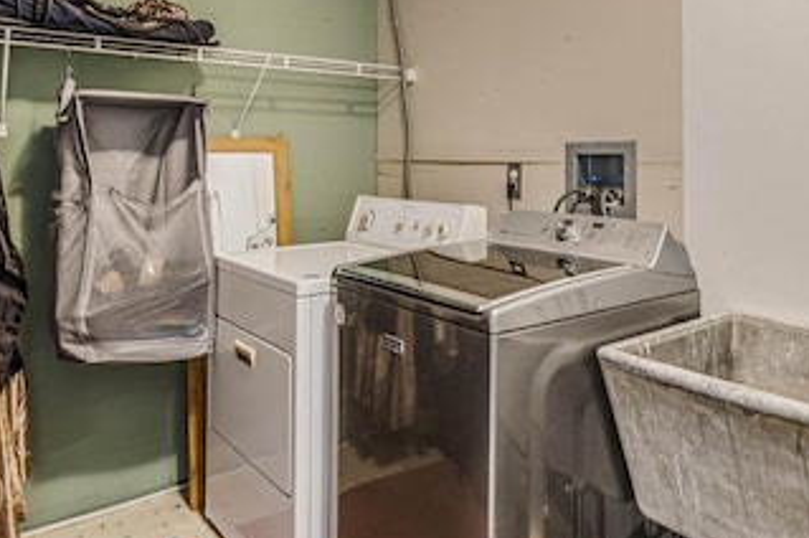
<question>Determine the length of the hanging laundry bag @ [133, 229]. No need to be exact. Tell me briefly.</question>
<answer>About 0.7 metres, I think.</answer>
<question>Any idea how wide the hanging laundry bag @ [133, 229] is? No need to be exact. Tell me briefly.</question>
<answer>It's about 0.4 metres across.</answer>
